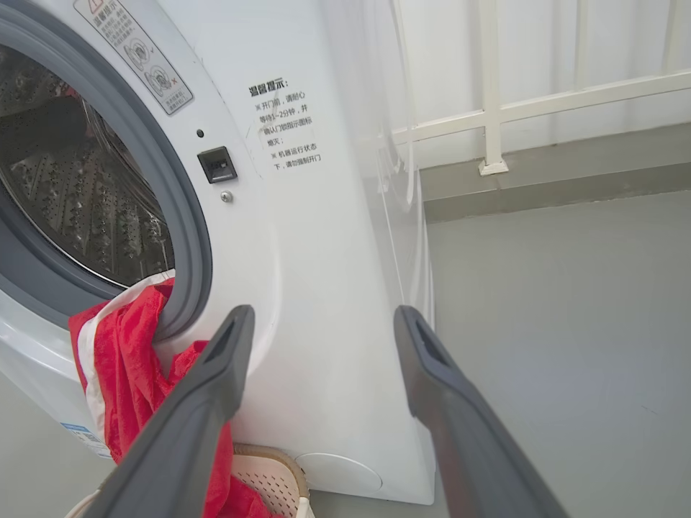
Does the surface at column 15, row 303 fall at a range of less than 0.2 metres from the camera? no
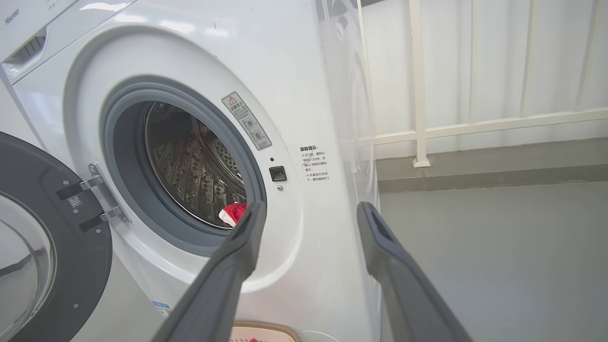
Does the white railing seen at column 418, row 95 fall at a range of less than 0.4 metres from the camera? no
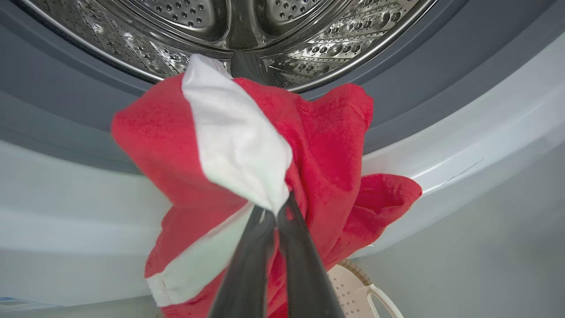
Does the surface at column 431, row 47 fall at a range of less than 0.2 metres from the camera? yes
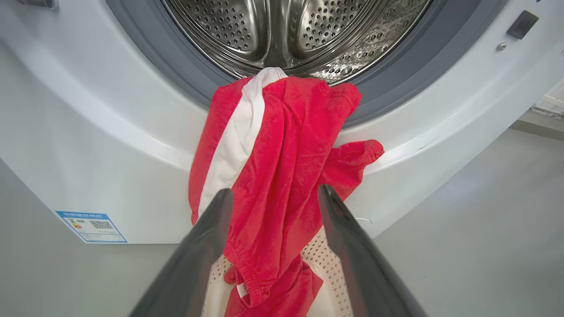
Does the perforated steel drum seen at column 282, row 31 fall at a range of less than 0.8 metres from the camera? yes
